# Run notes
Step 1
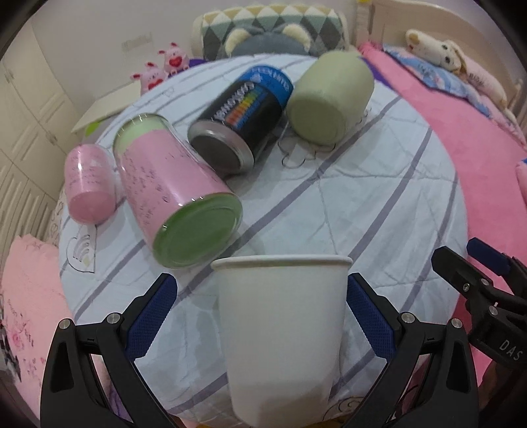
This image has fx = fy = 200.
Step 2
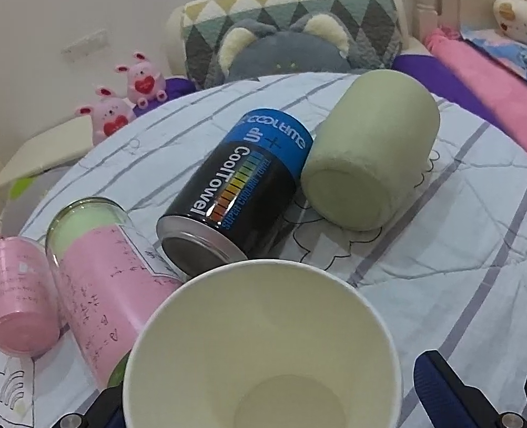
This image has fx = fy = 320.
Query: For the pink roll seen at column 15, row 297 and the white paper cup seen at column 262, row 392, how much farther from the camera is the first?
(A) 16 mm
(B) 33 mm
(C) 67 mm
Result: B
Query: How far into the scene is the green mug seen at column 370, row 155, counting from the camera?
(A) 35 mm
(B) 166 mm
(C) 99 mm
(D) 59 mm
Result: B
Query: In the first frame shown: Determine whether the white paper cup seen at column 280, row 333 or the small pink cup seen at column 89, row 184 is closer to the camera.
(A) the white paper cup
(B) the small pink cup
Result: A
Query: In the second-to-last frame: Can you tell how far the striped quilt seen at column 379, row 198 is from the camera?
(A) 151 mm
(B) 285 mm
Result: A
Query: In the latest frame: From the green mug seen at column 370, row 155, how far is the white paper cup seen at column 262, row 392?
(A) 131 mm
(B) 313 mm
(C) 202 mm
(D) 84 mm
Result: A
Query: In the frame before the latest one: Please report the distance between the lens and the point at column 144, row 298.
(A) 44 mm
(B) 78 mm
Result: B
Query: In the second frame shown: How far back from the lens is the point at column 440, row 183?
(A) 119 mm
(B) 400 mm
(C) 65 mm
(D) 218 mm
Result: D
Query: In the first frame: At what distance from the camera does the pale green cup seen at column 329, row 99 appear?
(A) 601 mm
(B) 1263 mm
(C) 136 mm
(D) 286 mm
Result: C
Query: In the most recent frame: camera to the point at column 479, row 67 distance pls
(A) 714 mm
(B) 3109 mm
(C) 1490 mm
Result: A
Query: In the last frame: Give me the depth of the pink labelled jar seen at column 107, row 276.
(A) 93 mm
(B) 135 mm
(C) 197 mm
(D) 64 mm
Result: B
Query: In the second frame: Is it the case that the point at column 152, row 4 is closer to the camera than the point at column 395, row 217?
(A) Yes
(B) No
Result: B
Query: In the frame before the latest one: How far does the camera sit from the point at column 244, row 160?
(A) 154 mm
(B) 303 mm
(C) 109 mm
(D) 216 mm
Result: A
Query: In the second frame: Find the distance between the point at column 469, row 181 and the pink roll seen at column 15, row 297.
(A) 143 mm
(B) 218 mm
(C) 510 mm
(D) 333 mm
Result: D
